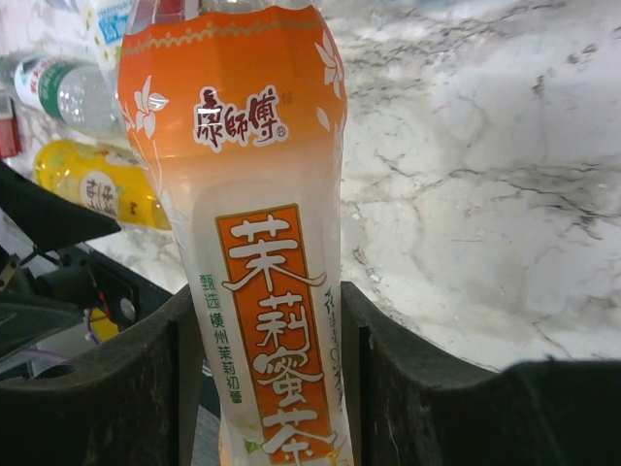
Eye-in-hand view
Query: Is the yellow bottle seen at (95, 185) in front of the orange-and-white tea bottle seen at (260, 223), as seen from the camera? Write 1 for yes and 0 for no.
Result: 0
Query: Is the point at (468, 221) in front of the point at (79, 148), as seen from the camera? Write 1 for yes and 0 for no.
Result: 1
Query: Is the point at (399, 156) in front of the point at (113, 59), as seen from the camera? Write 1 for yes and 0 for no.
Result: 1
